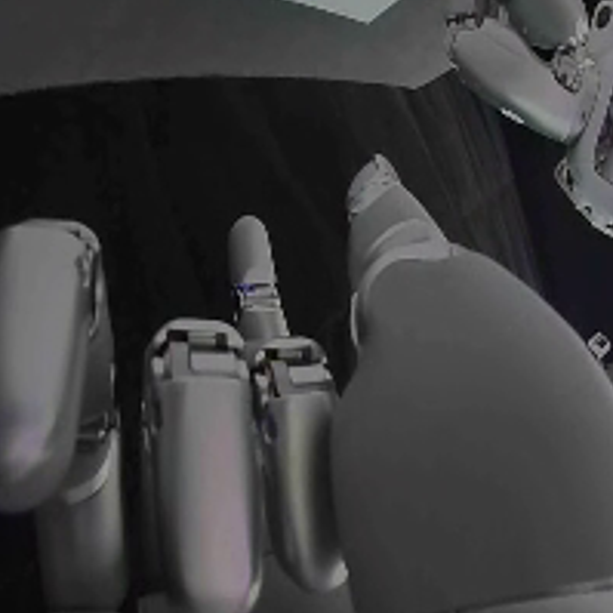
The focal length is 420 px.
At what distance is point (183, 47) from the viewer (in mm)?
327

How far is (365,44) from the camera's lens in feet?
1.61

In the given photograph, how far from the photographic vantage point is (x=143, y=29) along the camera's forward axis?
0.904 ft

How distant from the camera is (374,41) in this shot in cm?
48.9

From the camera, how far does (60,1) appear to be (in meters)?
0.20

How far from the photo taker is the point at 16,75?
9.38 inches

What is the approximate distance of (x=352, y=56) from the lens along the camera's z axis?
51.3 cm

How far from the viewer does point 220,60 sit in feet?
1.24
